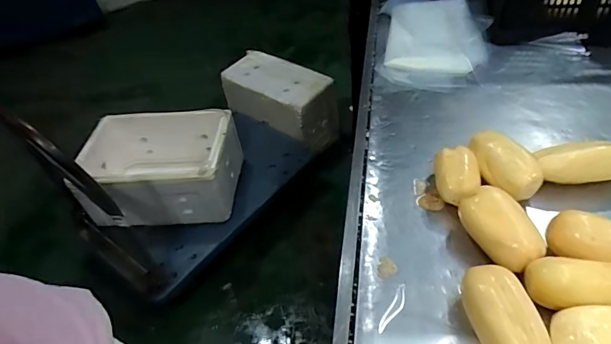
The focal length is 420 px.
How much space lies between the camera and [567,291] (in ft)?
1.742

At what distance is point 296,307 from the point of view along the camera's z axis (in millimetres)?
1437

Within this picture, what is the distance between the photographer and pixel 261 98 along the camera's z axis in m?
1.823

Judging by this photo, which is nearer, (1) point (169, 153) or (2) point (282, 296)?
(2) point (282, 296)

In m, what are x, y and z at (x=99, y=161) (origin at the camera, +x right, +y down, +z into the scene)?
(-0.749, -0.037, 1.575)

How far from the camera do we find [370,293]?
60.8 centimetres

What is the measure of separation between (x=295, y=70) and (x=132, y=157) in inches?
29.90

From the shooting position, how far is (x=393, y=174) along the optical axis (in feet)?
2.551

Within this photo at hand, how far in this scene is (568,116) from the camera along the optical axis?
0.828 m

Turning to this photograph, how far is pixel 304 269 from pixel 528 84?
3.149 ft

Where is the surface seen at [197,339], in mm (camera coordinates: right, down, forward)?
(-352, 544, 1395)

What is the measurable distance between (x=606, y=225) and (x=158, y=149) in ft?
4.909

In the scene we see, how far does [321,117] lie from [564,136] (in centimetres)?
115.9

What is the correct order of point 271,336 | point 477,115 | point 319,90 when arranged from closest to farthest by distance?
point 477,115 → point 271,336 → point 319,90

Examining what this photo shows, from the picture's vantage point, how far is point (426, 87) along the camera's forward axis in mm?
950

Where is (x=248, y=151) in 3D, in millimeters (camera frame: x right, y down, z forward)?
(-240, -86, 1793)

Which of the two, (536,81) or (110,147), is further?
(110,147)

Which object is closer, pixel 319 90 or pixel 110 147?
pixel 110 147

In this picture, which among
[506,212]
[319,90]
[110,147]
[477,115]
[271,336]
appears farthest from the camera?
[319,90]

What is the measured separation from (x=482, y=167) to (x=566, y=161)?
5.30 inches

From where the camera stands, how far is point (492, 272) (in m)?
0.550

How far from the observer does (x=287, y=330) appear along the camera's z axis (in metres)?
1.386

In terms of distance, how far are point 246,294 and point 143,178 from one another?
53.2 centimetres
